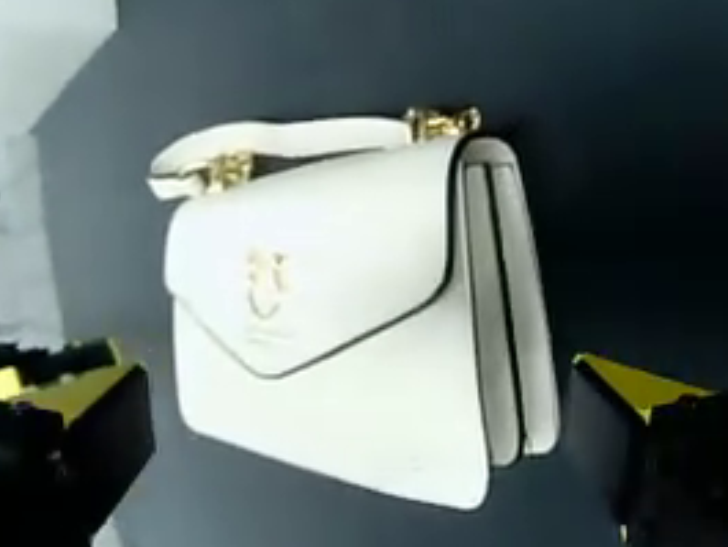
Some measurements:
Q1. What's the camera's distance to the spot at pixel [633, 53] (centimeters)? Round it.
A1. Somewhere near 18 centimeters.

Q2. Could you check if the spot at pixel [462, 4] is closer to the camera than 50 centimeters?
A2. Yes.

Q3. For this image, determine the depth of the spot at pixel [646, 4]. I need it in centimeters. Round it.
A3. The camera is 17 centimeters from the spot at pixel [646, 4].

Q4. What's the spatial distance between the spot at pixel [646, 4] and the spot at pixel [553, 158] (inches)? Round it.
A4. ~3 inches

